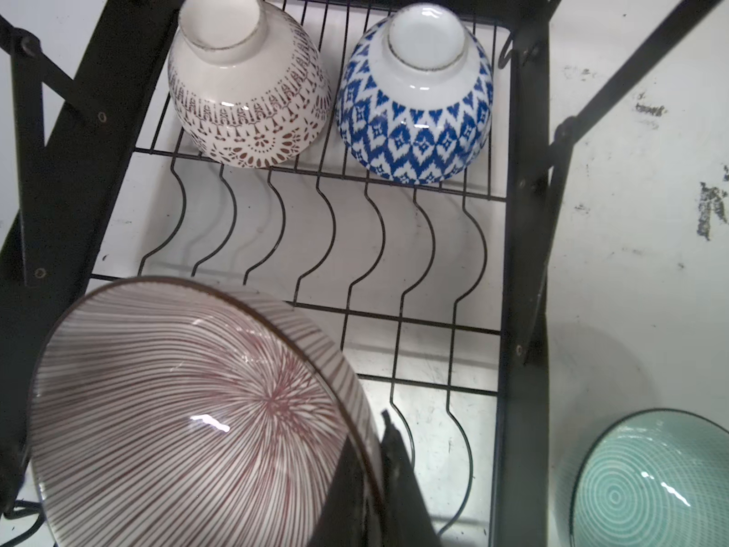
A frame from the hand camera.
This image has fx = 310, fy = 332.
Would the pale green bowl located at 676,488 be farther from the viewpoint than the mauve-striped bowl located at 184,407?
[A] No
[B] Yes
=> B
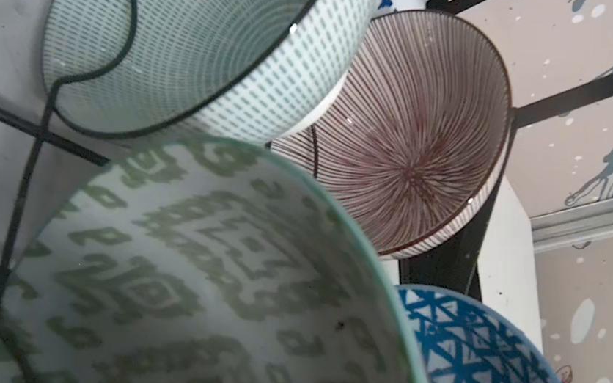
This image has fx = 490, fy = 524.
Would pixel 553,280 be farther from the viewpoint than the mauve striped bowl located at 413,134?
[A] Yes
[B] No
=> A
